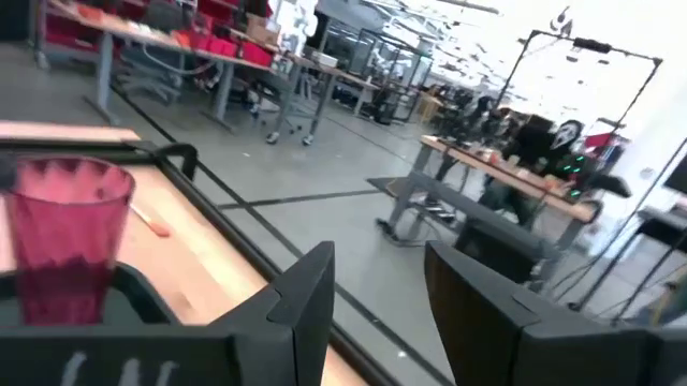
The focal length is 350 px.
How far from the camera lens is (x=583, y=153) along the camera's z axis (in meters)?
2.46

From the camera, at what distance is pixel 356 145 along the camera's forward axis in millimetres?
5037

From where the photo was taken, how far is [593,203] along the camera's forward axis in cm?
227.7

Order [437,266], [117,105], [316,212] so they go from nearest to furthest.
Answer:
1. [437,266]
2. [316,212]
3. [117,105]

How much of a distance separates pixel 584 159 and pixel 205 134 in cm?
319.1

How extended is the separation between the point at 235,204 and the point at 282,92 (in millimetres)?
1918

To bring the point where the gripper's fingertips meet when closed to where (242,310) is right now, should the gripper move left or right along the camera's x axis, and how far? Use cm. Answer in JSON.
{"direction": "left", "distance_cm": 2.9}

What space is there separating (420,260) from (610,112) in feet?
6.57

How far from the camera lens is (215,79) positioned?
385.8cm

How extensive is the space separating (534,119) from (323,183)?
5.992 ft

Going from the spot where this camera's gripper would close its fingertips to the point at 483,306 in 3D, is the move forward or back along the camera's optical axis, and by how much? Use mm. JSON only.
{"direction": "back", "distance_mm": 41}

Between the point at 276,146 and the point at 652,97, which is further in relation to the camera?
the point at 276,146

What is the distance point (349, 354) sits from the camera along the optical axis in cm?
42.7

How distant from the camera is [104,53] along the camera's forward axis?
9.263 feet

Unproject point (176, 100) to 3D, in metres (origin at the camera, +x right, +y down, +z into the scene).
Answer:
(-1.945, -1.089, 3.964)

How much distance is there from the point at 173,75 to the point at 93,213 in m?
3.97

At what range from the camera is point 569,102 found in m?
2.96

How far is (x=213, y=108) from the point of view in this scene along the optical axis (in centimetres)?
413.0

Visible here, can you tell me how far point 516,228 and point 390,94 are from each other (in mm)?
4024

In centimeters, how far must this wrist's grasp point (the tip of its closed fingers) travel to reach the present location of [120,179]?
31.2

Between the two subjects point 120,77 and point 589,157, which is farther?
point 120,77

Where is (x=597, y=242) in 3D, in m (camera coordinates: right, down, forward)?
(2.043, 0.392, 2.765)

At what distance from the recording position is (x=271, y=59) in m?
3.65

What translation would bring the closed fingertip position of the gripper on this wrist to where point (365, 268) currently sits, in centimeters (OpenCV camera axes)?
(12.3, 46.3, 213.6)

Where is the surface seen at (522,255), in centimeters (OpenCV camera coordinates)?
(106.2, 36.7, 205.7)

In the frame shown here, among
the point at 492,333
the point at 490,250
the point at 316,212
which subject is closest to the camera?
the point at 492,333

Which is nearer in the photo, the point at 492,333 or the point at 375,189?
the point at 492,333
